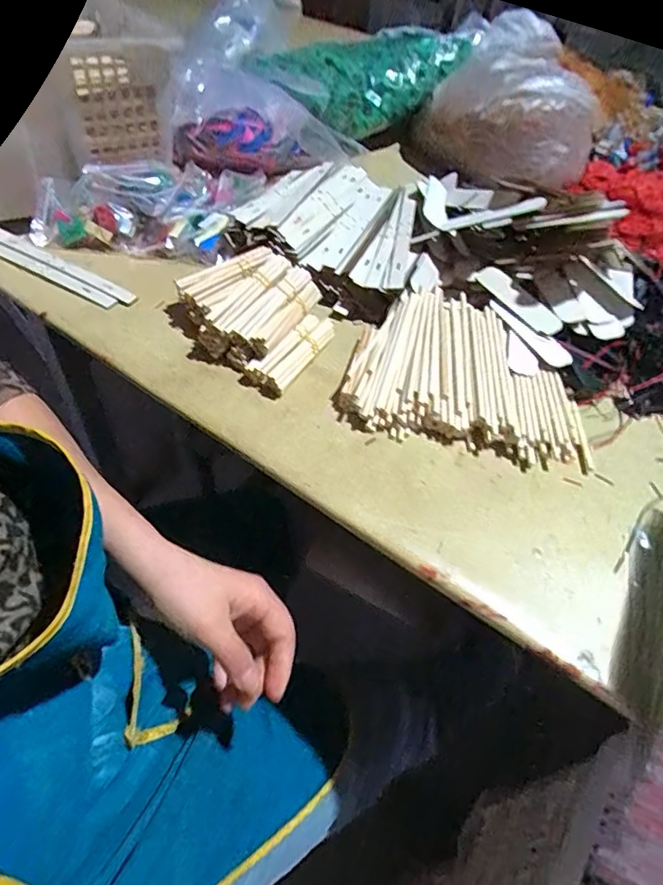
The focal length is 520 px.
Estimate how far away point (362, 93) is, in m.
0.74
